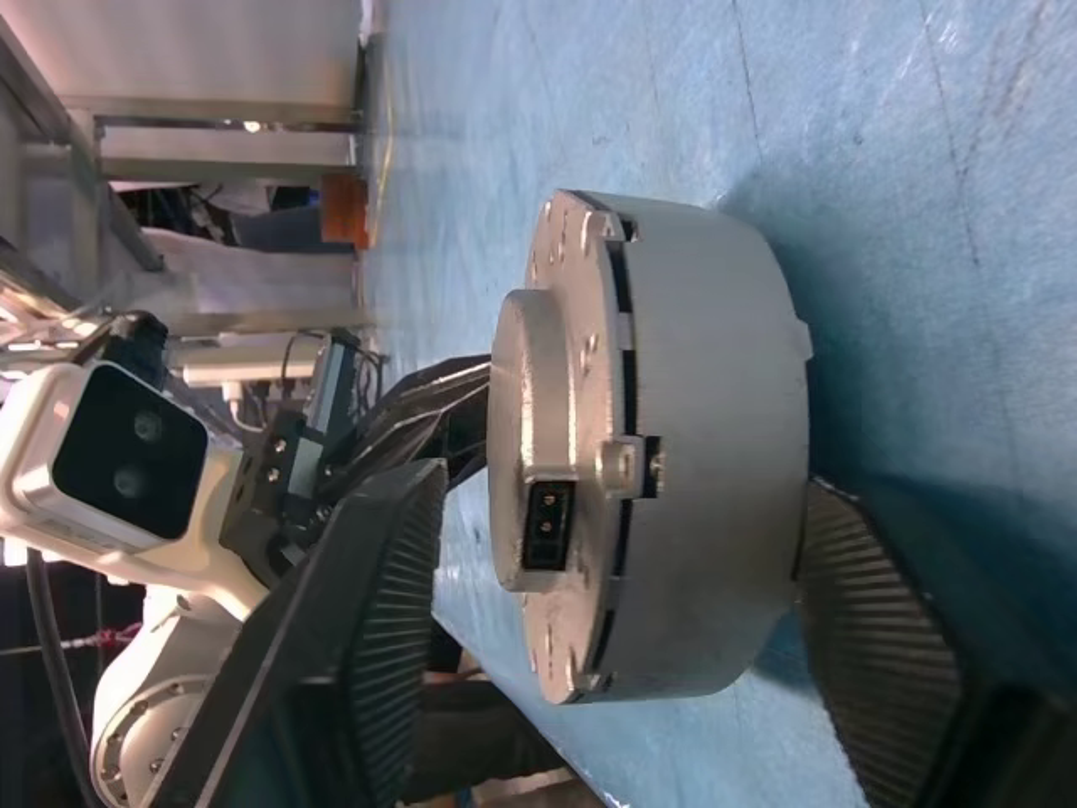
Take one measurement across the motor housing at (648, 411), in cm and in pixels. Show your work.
Real size ≈ 7.6 cm
Opposite edges: (640, 700), (654, 200)
Apparent size = sqrt((654 - 640)^2 + (700 - 200)^2) = 500 px
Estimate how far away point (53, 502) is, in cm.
16.3
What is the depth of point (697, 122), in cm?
13.8
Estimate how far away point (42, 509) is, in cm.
16.6
